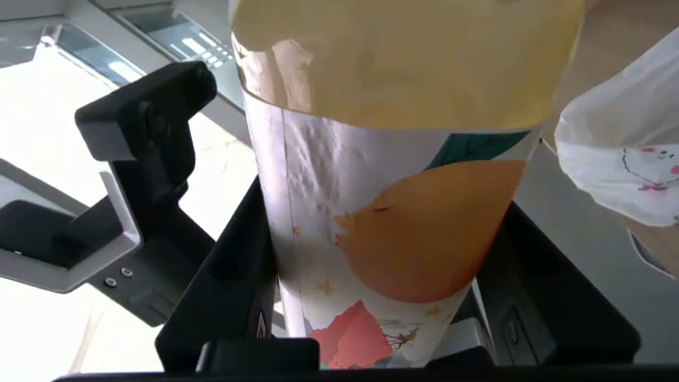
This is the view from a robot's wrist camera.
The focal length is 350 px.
Q: What distance separates the spot at (645,77) from the spot at (421,322)?
[A] 0.631 m
[B] 0.068 m
[C] 0.300 m
[D] 0.143 m
A: A
Q: What distance separates the spot at (590,312) from the spot at (307,176)?
[A] 0.109 m
[B] 0.321 m
[C] 0.187 m
[D] 0.063 m
A: D
Q: What distance separates the spot at (314,115) from the spot at (337,300)?
[A] 0.082 m
[B] 0.031 m
[C] 0.051 m
[D] 0.019 m
A: C
Q: What's the depth to the spot at (337,300)?
[A] 0.012 m
[B] 0.023 m
[C] 0.045 m
[D] 0.089 m
A: D
Q: Verify: the spot at (590,312) has smaller depth from the camera than the spot at (421,322).
[A] Yes
[B] No
A: A
Q: Figure out the depth difference between the spot at (645,77) and the closer spot at (314,115)
[A] 0.830 m
[B] 0.448 m
[C] 1.537 m
A: B
Q: i need the depth for the spot at (627,48)
[A] 0.379 m
[B] 1.327 m
[C] 0.709 m
A: C
